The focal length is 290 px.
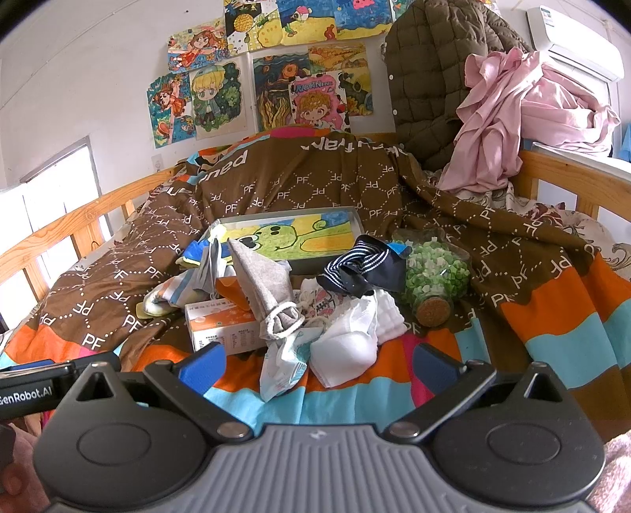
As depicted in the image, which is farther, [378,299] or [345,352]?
[378,299]

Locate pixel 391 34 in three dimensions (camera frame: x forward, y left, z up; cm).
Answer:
(79.2, -26.5, 88.8)

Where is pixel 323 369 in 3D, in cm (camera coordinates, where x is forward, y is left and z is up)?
(30.9, -0.4, -10.4)

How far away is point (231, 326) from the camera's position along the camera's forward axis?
0.350 metres

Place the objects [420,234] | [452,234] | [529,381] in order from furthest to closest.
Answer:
[452,234], [420,234], [529,381]

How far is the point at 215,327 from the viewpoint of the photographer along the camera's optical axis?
13.42 inches

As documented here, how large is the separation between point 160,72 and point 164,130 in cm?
33.5

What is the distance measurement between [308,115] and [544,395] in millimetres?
1374

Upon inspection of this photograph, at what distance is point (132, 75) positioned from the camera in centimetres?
105.0

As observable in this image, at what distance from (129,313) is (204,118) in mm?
1174

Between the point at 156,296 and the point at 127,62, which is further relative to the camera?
the point at 127,62

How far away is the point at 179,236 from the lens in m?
0.644

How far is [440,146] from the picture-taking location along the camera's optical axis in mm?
807

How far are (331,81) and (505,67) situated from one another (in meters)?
0.827

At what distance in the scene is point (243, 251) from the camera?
356 mm

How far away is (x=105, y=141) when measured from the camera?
1218 mm

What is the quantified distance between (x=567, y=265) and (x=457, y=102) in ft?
2.098

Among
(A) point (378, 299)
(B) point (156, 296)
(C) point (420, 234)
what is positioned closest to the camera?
(A) point (378, 299)

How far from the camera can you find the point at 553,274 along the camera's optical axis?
0.265 metres

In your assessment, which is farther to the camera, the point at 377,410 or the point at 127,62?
the point at 127,62

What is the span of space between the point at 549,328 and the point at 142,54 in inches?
72.93

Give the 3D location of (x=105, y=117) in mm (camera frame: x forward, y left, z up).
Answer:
(1150, 1221, 890)

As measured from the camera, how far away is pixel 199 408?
0.205 ft
